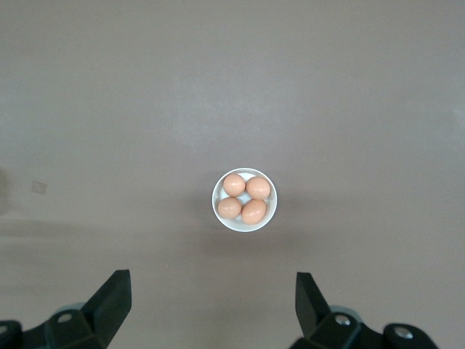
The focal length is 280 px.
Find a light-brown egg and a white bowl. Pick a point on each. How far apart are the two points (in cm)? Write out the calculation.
Light-brown egg: pixel (229, 206), depth: about 51.5 cm
White bowl: pixel (236, 225), depth: about 52.9 cm
Offset across the image: about 3.8 cm
Depth offset = 52.9 - 51.5 = 1.4 cm
Total distance = sqrt(offset across the image^2 + depth offset^2) = sqrt(3.8^2 + 1.4^2) = 4.0 cm
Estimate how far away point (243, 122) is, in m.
0.55
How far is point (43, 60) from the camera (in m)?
0.54
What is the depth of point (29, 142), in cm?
55.6
